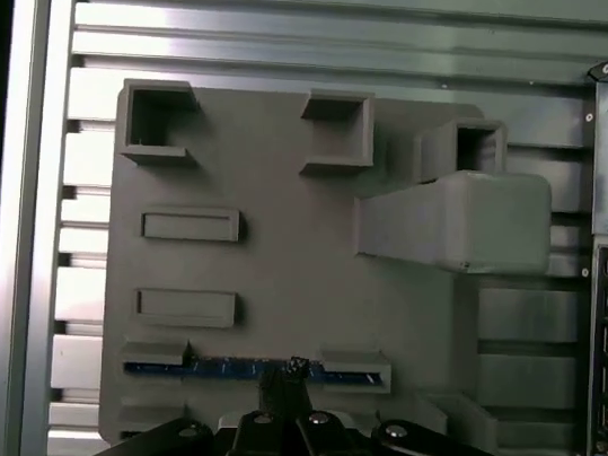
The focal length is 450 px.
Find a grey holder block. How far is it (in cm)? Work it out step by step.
Pixel: (469, 222)
Edge pixels: (451, 269), (454, 172)
Size in pixels = sqrt((454 - 451)^2 + (269 - 172)^2) = 97 px
True size: about 2.7 cm
Distance = focal length * true size / size in pixels = 450 * 2.7 / 97 = 12.5 cm
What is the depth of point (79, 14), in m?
0.270
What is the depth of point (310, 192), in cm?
25.9
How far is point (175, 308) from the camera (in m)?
0.248
